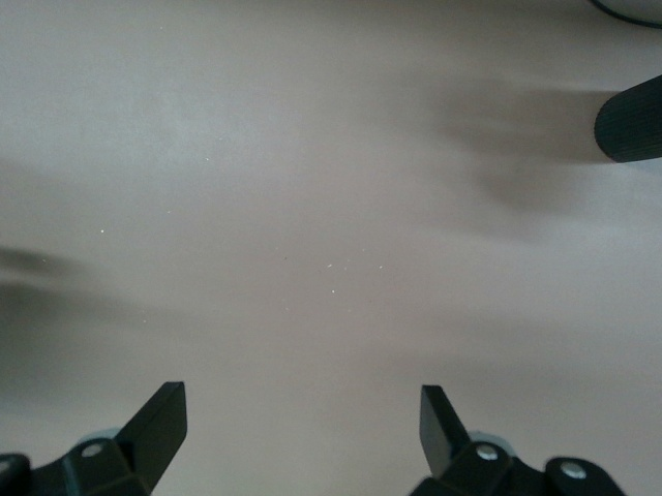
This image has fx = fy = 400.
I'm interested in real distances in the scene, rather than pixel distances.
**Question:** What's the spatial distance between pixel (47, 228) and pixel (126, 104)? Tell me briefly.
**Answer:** Around 22 centimeters.

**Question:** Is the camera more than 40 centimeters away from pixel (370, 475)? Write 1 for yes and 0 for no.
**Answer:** 1

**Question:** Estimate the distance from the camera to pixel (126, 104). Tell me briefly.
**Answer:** 57 centimeters.

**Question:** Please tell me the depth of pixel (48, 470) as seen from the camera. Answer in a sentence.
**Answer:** I'd say 10 centimeters.

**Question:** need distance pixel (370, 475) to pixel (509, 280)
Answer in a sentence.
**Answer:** They're about 37 centimeters apart.

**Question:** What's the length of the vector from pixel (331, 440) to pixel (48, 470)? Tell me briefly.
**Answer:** roughly 56 centimeters

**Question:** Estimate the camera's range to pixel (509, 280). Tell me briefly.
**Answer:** Around 57 centimeters.

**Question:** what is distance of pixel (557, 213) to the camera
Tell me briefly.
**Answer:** 56 centimeters, roughly.

